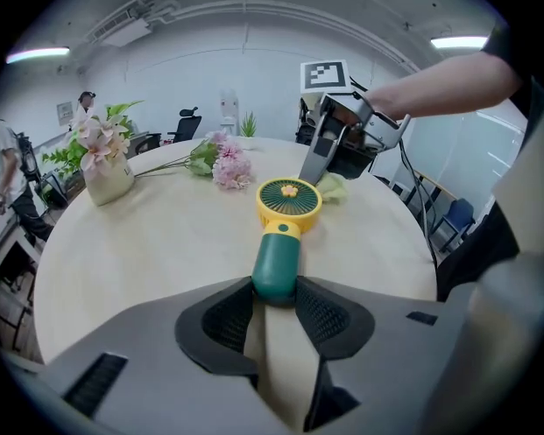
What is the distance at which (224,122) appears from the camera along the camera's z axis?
200.2 cm

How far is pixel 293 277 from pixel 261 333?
0.166 feet

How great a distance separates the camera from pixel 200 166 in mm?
236

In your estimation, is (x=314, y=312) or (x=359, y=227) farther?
(x=359, y=227)

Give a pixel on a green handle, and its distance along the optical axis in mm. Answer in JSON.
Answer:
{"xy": [276, 264], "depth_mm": 100}

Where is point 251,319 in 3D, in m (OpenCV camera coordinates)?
(-0.016, 0.081, 0.090)

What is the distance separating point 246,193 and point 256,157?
218mm

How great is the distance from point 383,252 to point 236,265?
7.52 inches

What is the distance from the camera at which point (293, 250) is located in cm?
10.7

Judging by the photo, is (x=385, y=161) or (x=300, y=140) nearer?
(x=300, y=140)

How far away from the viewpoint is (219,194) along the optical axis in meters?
0.213

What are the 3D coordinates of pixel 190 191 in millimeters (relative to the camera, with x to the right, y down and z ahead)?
(-147, -47, 216)

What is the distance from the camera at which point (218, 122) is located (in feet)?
6.949

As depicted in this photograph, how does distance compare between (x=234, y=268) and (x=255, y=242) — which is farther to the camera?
(x=255, y=242)

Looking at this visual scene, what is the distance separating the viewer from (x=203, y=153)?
23.6 cm

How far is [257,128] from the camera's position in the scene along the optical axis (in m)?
2.281

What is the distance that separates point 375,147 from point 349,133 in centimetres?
4.1

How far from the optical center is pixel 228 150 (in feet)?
0.781
